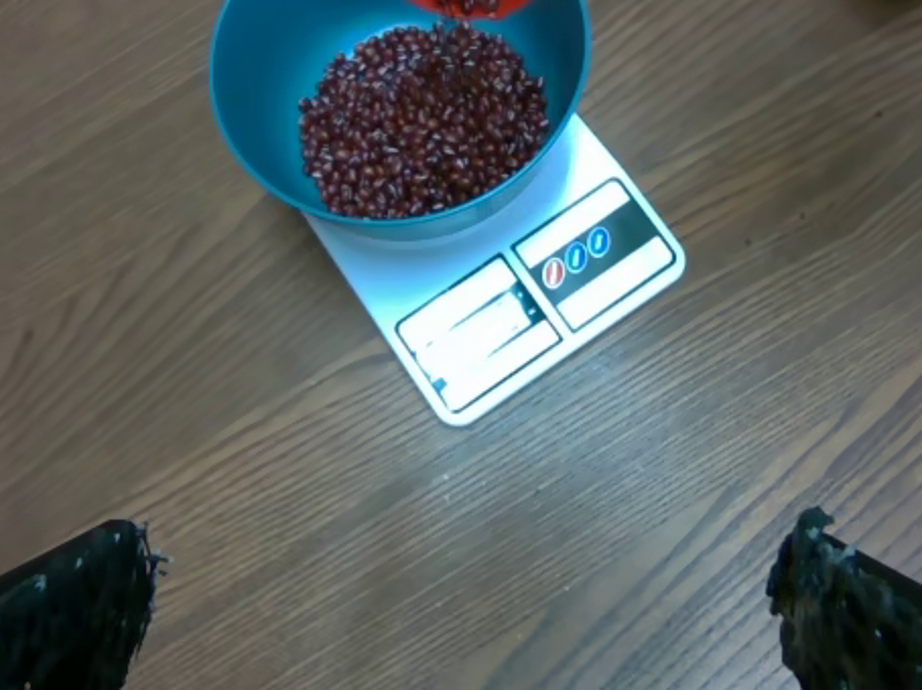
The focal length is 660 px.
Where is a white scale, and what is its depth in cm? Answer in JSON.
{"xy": [490, 297], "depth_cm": 34.2}
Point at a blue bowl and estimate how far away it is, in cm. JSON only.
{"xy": [309, 7], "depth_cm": 33.4}
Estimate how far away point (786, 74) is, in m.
0.38
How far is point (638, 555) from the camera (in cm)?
32.3
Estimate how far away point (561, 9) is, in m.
0.30
